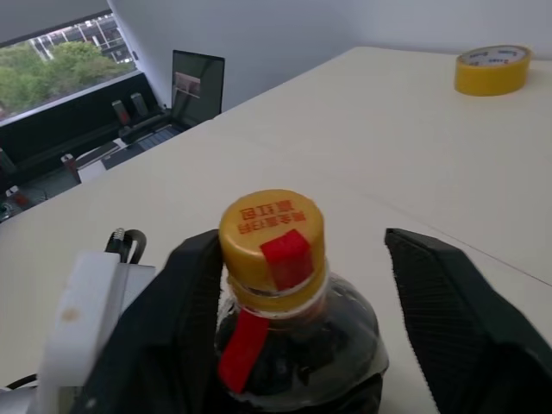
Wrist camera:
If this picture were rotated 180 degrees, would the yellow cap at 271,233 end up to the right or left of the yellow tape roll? Right.
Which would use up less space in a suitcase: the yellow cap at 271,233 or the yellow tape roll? The yellow cap.
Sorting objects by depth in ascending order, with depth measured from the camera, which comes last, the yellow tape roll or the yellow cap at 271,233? The yellow tape roll.
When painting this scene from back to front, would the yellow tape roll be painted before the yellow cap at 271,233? Yes.
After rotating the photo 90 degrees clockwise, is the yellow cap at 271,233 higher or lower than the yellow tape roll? Higher.
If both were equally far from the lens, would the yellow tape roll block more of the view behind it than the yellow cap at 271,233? Yes.
